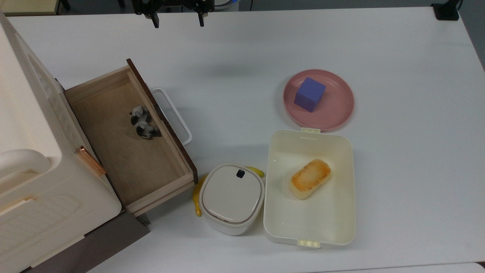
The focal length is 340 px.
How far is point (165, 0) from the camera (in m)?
0.603
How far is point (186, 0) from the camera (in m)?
0.612
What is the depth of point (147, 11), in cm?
63.8
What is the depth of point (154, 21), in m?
0.669
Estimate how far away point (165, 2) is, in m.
0.621
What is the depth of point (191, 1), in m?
0.632
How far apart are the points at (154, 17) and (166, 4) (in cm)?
5.0
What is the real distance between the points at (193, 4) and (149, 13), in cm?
9.0
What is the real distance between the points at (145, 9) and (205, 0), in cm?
12.0
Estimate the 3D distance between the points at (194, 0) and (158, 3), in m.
0.067
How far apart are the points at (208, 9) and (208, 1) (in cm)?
2.2
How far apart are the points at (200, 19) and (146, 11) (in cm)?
10.3
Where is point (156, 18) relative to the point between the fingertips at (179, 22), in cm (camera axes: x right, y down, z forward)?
-4.4, -0.3, -1.5
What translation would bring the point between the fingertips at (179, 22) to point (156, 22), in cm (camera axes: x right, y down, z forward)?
-4.3, 0.6, -1.6
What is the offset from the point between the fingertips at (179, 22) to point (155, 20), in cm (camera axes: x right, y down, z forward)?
-4.3, 0.3, -2.0
